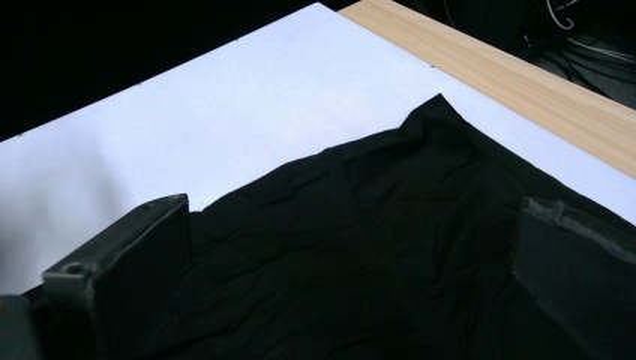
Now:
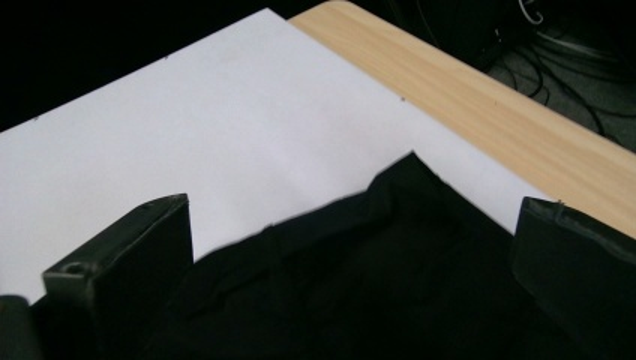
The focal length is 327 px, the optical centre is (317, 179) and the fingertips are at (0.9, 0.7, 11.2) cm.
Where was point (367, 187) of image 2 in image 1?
[403, 121]
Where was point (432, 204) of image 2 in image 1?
[456, 131]
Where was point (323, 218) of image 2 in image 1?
[368, 140]
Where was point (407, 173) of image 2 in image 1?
[436, 108]
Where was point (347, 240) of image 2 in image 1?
[388, 156]
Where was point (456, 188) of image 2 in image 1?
[476, 125]
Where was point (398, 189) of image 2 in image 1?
[429, 120]
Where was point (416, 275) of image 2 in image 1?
[442, 181]
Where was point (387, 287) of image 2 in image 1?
[419, 188]
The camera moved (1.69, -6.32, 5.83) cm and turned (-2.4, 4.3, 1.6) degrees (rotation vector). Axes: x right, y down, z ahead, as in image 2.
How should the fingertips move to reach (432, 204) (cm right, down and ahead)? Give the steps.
In image 1: (456, 131)
Lens distortion: small
With the camera's turn undone = (456, 131) rotated by (2.4, -4.3, -1.6) degrees = (427, 115)
Disparity in y = 115 - 204 = -89 px
Pixels from centre = 115 - 179 = -64 px
Depth = (focal length · move down - pixels from centre · move ahead) / disparity = (327 · (-6.32) - (-64) · 5.83) / (-89) = (-2066.64 - (-373.12)) / (-89) = -1693.52 / (-89) = 19.0 cm
Right of the camera = (x - centre x) · depth / focal length = (432 - 317) · 19.0 / 327 = 6.7 cm
Down from the camera = (y - centre y) · depth / focal length = (204 - 179) · 19.0 / 327 = 1.5 cm
Offset = (right, down, depth) - fingertips = (6.7, 1.5, 19.0) - (0.9, 0.7, 11.2) = (5.8, 0.8, 7.8) cm
Would closing now pinch that exact spot? no
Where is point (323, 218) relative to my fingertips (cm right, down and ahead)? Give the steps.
In image 1: (368, 140)
Lens distortion: small
With the camera's turn undone = (368, 140) rotated by (2.4, -4.3, -1.6) degrees = (342, 125)
Disparity in y = 125 - 218 = -93 px
Pixels from centre = 125 - 179 = -54 px
Depth = (focal length · move down - pixels from centre · move ahead) / disparity = (327 · (-6.32) - (-54) · 5.83) / (-93) = (-2066.64 - (-314.82)) / (-93) = -1751.82 / (-93) = 18.8 cm
Right of the camera = (x - centre x) · depth / focal length = (323 - 317) · 18.8 / 327 = 0.3 cm
Down from the camera = (y - centre y) · depth / focal length = (218 - 179) · 18.8 / 327 = 2.2 cm
Offset = (right, down, depth) - fingertips = (0.3, 2.2, 18.8) - (0.9, 0.7, 11.2) = (-0.6, 1.5, 7.6) cm
Would closing now pinch that exact spot? no
